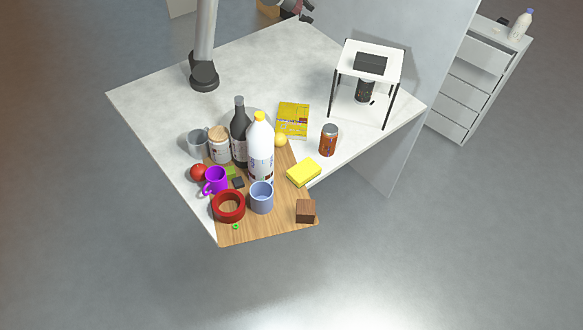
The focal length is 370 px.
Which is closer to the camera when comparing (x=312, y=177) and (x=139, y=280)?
(x=312, y=177)

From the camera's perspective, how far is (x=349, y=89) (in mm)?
1618

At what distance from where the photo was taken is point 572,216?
2.139 meters

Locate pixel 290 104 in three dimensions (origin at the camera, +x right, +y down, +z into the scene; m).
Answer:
(-0.004, -0.250, 1.523)

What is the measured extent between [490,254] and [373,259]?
2.075 ft

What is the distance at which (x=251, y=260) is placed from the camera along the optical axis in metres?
1.883

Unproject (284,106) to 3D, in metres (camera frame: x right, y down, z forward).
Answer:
(-0.029, -0.240, 1.514)

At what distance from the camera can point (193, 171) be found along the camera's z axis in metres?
1.251

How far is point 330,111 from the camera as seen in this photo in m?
1.494

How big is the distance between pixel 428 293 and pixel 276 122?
1142 millimetres

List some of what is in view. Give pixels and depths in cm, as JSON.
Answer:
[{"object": "ball", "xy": [280, 139], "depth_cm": 136.5}, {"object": "mug", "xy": [262, 193], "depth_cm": 125.6}, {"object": "book", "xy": [293, 120], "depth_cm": 146.6}, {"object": "bottle", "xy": [239, 133], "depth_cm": 119.1}]

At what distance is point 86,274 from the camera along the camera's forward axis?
179.9 cm

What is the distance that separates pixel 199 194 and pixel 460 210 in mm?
1551

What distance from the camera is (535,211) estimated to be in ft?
7.045

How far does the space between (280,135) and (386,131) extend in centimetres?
44.0

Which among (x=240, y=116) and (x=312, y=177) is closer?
(x=240, y=116)

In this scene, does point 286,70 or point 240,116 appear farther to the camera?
point 286,70

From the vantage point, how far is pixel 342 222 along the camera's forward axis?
2042 mm
